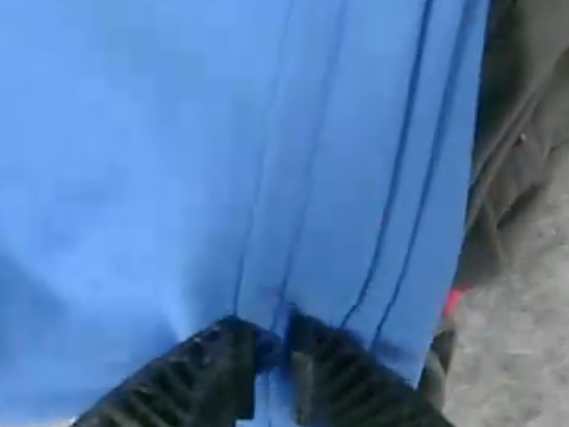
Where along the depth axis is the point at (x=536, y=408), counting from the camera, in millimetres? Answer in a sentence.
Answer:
The point at (x=536, y=408) lies at roughly 215 mm from the camera.
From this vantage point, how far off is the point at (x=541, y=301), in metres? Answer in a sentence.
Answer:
Along the camera's viewing axis, the point at (x=541, y=301) is 0.204 m out.
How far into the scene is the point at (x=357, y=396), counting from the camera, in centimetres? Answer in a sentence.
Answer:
The estimated depth of the point at (x=357, y=396) from the camera is 11.0 cm.
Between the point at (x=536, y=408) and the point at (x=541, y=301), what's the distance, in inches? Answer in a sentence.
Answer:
Taking depth into account, the point at (x=536, y=408) and the point at (x=541, y=301) are 1.4 in apart.
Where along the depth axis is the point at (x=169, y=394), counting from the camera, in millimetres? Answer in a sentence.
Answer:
The distance between the lens and the point at (x=169, y=394) is 110 mm.
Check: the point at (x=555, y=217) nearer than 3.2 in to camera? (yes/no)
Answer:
no
